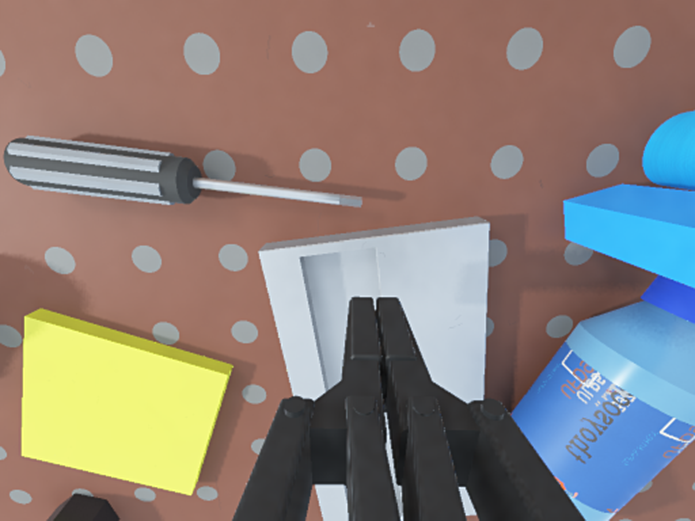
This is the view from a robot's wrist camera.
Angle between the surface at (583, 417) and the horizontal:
60 degrees
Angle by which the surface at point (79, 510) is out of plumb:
0 degrees
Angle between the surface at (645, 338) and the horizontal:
69 degrees
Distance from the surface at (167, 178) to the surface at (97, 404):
152 mm
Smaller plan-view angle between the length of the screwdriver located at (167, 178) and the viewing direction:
82 degrees
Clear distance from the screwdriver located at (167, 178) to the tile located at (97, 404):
73 mm
